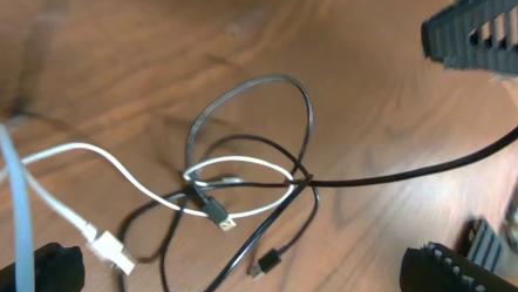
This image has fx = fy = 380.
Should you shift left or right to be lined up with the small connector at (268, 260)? right
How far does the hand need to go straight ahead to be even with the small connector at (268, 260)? ~0.21 metres
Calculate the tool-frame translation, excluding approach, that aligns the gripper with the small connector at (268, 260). right 0.02 metres, down 0.21 metres
